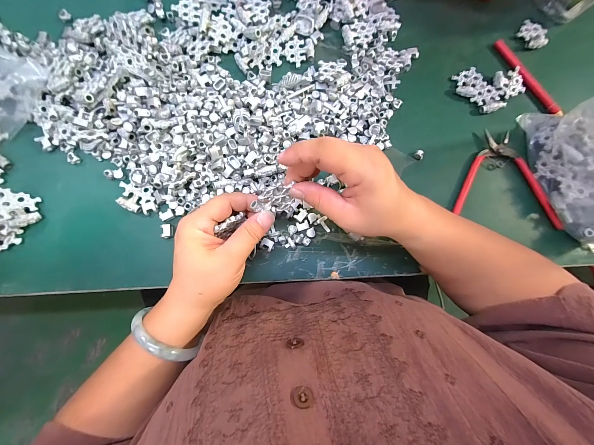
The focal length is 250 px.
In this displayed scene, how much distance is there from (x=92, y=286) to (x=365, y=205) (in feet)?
0.98

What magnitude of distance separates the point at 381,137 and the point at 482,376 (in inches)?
10.08

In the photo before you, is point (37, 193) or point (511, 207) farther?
point (511, 207)

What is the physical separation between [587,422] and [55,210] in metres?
0.48

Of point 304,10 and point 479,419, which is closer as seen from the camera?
point 479,419

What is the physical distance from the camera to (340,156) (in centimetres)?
17.6

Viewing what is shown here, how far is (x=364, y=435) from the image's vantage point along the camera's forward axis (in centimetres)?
14.6

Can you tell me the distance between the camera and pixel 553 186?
0.30m

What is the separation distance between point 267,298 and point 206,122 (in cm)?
21.4

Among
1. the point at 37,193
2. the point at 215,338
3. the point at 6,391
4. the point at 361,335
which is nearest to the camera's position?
the point at 361,335

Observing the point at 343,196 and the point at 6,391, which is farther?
the point at 6,391

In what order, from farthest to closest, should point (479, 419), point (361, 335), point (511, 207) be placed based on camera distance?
point (511, 207) > point (361, 335) > point (479, 419)

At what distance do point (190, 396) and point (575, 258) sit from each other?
0.45m

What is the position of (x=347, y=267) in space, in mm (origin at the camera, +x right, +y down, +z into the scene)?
(60, 54, 299)

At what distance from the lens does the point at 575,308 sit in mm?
200

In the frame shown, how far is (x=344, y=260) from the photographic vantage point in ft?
0.98

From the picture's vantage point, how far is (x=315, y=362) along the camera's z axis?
17.7cm

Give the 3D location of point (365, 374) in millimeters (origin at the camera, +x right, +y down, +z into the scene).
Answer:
(47, 103, 170)

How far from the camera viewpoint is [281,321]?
8.72 inches

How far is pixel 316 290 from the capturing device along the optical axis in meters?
0.28

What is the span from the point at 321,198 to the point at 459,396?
157 millimetres

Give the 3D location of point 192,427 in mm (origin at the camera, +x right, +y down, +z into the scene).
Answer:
(-64, 126, 154)

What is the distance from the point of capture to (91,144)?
285 millimetres
